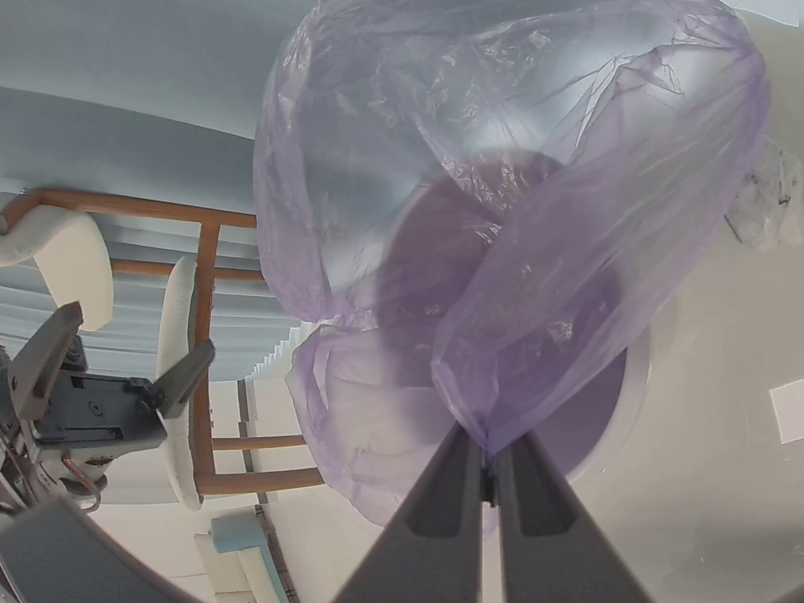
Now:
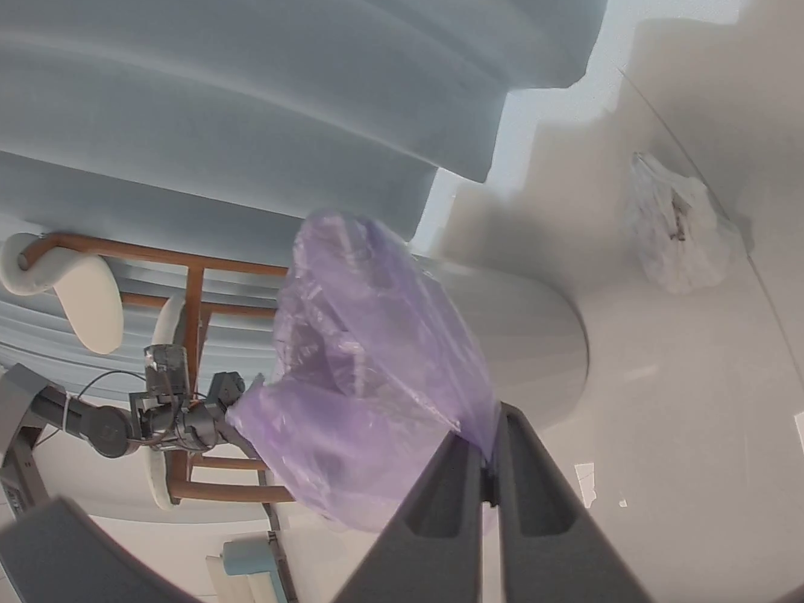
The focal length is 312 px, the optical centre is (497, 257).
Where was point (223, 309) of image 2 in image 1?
[226, 274]
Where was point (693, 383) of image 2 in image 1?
[772, 328]
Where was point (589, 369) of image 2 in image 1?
[677, 319]
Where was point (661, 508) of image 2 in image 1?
[744, 439]
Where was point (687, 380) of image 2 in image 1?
[768, 325]
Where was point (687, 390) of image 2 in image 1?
[768, 334]
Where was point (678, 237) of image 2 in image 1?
[780, 201]
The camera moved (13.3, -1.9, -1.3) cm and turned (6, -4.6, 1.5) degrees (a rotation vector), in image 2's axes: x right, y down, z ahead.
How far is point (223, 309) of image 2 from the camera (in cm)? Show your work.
In image 1: (226, 274)
Lens distortion: too large to triangulate
Depth by eye ≈ 65.3 cm
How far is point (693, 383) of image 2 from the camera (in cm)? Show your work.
In image 1: (772, 328)
Lens distortion: too large to triangulate
Depth by eye ≈ 22.9 cm
